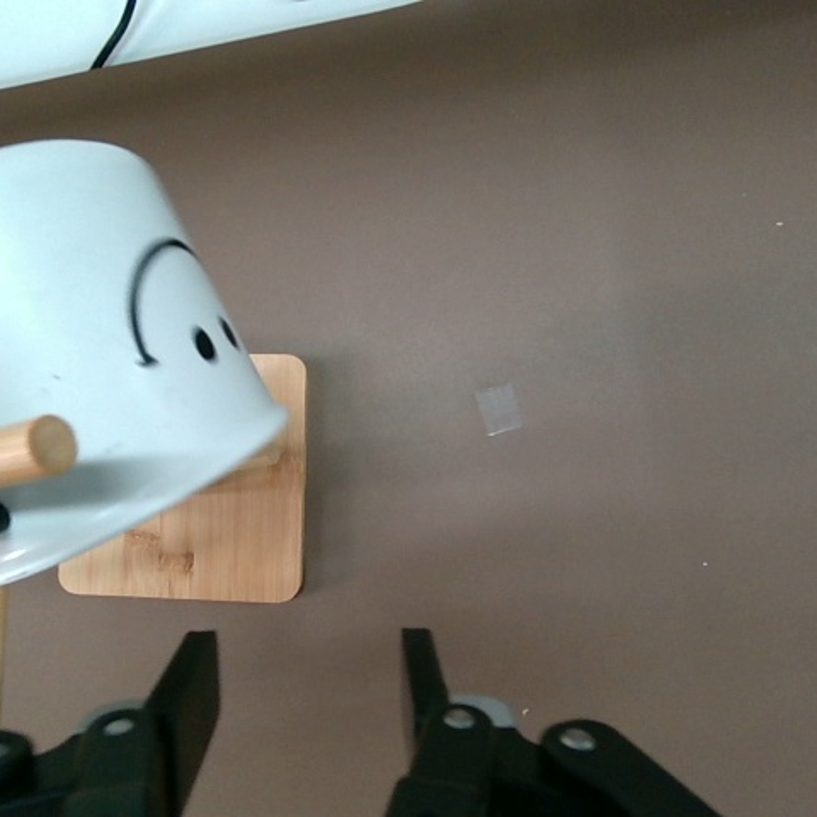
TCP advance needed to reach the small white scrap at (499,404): 27 centimeters.
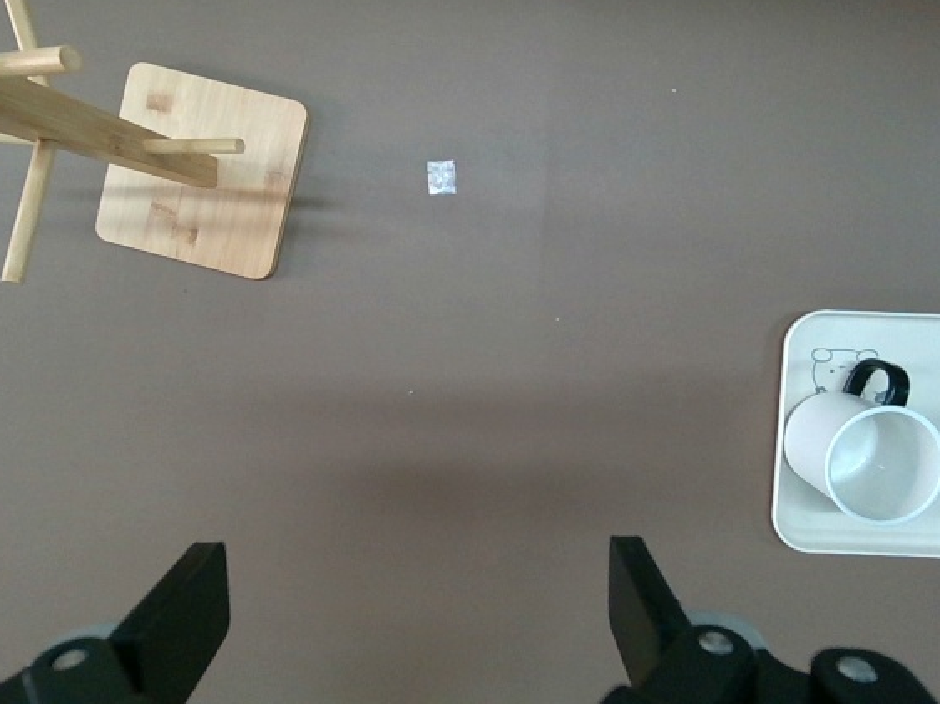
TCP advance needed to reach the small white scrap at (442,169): 42 centimeters.
